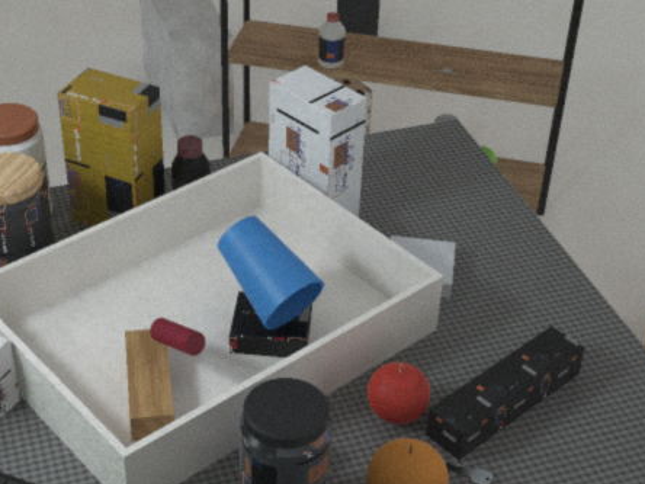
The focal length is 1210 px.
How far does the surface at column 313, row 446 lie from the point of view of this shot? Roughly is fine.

Roughly 1.0 m.

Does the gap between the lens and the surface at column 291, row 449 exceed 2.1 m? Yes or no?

No.

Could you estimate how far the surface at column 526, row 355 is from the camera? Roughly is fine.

Roughly 1.2 m.

